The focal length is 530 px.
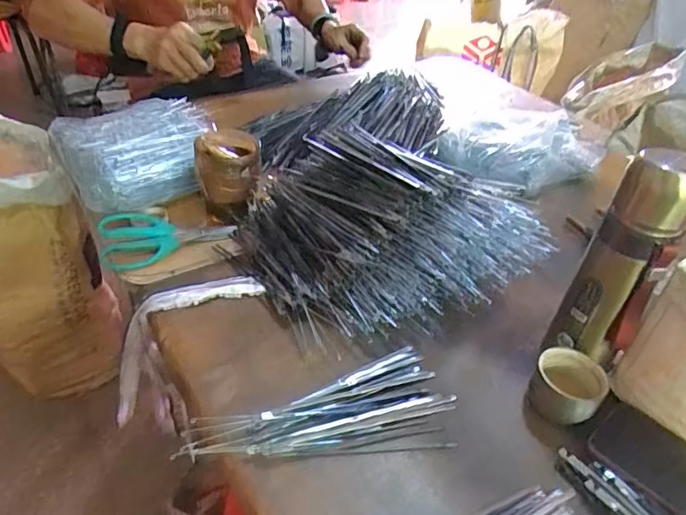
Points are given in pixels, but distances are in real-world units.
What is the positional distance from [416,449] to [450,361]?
119 millimetres

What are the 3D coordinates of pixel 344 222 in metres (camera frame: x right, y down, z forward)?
(0.001, -0.040, 0.609)

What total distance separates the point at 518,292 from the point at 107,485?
90.5 cm

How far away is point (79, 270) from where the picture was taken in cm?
102.0

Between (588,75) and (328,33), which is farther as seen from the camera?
(588,75)

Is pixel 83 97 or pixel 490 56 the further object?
pixel 83 97

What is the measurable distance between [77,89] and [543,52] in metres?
1.581

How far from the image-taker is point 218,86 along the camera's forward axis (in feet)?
4.038

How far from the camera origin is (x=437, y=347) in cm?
58.8

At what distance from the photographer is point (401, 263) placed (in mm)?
585

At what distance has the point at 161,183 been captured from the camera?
700 millimetres

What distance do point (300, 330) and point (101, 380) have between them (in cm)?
82.4

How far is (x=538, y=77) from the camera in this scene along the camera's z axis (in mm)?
1688

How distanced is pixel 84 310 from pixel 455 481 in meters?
0.883

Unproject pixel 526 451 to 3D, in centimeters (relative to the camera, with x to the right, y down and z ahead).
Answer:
(17.1, 18.1, 50.3)

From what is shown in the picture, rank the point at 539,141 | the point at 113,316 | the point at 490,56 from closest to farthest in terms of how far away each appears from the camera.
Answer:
1. the point at 539,141
2. the point at 113,316
3. the point at 490,56

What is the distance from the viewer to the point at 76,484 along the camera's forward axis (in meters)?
1.057

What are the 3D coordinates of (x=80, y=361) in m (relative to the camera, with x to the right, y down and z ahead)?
(-0.574, 0.227, 1.136)

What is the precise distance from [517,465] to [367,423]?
0.457ft

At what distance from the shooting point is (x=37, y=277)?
0.986 meters

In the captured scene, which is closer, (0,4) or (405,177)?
(405,177)

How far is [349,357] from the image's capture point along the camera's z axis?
1.824 feet

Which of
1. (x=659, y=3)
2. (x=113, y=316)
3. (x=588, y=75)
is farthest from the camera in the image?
(x=659, y=3)
